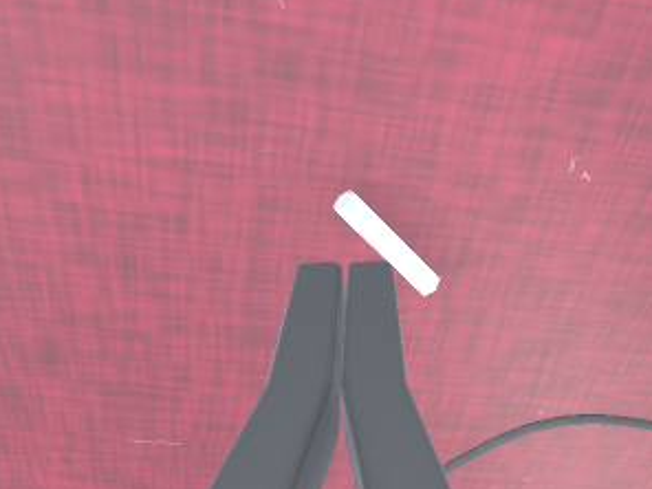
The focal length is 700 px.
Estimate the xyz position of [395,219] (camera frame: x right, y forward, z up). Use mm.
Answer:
(22, 222, 8)

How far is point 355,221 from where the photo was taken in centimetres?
21.3

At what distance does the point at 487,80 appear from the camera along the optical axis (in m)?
0.19

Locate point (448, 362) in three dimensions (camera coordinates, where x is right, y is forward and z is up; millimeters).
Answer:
(47, 266, -44)

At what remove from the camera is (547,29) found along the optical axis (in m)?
0.18

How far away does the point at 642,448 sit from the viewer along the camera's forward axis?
29.9cm

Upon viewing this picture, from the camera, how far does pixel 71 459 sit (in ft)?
1.03

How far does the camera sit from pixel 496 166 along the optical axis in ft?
0.68

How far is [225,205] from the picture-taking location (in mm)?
221

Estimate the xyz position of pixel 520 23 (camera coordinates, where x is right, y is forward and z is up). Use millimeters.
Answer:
(51, 176, 58)

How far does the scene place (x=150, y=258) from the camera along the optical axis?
237mm

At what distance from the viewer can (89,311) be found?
25.5 centimetres
